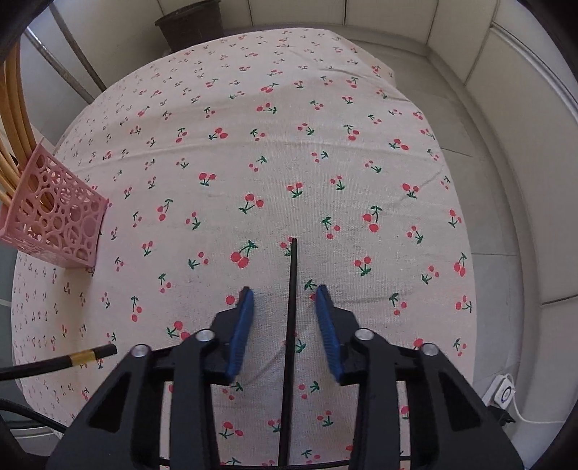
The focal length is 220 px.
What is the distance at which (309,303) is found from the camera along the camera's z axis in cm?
12.4

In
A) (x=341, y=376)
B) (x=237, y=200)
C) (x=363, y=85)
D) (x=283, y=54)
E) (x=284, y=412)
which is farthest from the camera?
(x=283, y=54)

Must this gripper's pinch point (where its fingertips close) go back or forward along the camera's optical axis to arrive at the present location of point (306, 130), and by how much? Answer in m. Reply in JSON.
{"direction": "forward", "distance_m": 0.033}

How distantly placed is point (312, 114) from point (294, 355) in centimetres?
18.1

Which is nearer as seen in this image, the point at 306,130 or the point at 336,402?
the point at 336,402

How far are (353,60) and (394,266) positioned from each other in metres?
0.231

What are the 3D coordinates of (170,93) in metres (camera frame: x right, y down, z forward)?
(-0.134, -0.170, 0.194)

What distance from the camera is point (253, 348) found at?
0.117 metres

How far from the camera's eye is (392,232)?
13.3 centimetres

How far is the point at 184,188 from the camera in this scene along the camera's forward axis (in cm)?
15.5

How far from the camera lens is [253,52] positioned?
0.695 ft

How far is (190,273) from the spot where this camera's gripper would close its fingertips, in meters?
0.064

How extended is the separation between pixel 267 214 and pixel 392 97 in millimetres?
183

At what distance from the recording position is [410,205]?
137 millimetres

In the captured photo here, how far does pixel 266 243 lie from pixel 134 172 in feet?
0.489

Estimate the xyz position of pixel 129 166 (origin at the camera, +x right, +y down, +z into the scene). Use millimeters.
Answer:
(-153, -71, 172)

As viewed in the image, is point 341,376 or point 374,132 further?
point 374,132

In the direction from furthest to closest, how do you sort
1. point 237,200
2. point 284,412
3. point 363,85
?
point 363,85 → point 237,200 → point 284,412

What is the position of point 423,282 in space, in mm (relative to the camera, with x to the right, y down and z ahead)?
(88, 28, 120)

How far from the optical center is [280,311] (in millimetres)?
123

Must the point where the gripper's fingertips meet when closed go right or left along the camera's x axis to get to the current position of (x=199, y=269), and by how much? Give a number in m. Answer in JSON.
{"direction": "left", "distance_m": 0.056}

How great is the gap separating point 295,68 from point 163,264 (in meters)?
0.225

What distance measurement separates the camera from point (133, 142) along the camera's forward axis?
7.16 inches

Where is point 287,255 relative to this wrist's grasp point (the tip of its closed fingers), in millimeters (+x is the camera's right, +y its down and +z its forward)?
(0, -27, 4)

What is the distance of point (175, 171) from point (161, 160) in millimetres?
25

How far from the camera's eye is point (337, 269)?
12.8 cm
